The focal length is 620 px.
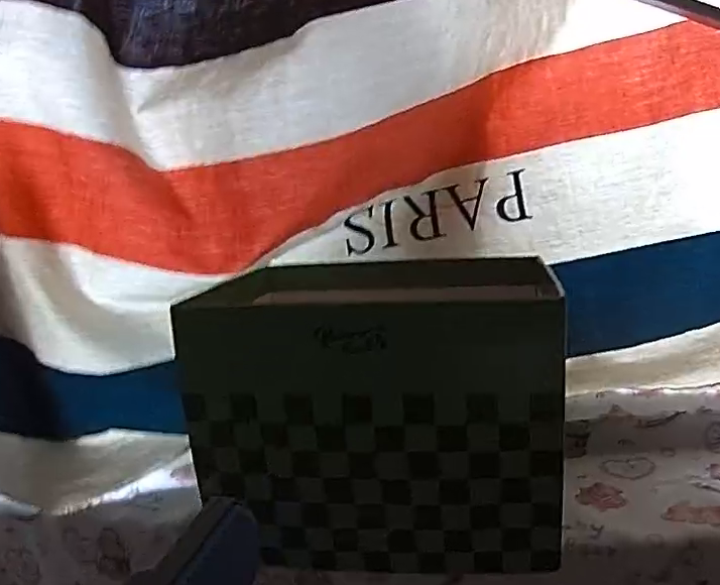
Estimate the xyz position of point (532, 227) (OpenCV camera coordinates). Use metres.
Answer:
(0.111, -0.043, 0.389)

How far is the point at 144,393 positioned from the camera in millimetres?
358

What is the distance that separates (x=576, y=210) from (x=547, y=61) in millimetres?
105

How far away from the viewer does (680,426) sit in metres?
0.362

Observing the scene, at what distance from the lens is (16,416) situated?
35.0 cm

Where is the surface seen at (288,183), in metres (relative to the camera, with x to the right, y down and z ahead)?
(-0.040, -0.059, 0.333)

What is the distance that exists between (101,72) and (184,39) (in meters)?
0.055

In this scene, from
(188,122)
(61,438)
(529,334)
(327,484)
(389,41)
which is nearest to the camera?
(529,334)

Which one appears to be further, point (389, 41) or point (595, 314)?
point (595, 314)

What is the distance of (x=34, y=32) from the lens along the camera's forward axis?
0.960 ft

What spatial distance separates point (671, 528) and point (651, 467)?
0.252 feet

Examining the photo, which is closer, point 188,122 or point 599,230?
point 188,122

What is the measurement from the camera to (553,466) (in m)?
0.248

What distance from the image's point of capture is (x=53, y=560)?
35.0 cm

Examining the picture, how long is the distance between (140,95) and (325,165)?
12.5cm

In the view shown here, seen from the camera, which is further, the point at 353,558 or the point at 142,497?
the point at 142,497

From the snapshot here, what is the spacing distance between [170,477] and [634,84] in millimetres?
392

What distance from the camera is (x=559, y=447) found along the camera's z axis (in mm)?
246

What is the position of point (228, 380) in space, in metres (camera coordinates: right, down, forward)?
(-0.060, 0.038, 0.271)

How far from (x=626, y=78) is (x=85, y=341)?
37.1 centimetres

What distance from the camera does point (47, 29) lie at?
29.5 cm

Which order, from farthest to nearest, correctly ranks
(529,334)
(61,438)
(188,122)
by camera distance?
(61,438) → (188,122) → (529,334)

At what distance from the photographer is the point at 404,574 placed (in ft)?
0.964
